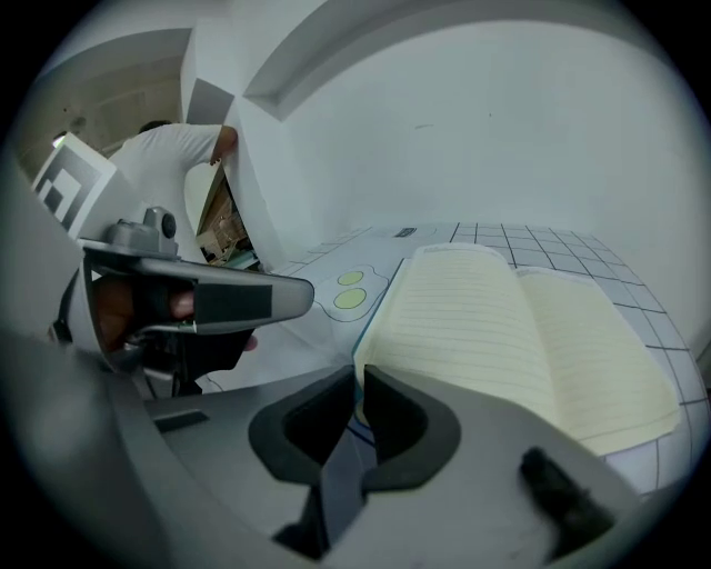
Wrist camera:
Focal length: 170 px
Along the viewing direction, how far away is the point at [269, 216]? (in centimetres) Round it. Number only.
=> 63
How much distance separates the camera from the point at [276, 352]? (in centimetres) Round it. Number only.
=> 17
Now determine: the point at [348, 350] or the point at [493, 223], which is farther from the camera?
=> point at [493, 223]
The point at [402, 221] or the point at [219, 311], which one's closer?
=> point at [219, 311]
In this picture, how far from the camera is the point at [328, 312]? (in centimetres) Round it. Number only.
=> 21
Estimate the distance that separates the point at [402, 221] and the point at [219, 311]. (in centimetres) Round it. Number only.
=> 55
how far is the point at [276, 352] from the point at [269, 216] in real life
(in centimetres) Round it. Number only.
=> 64
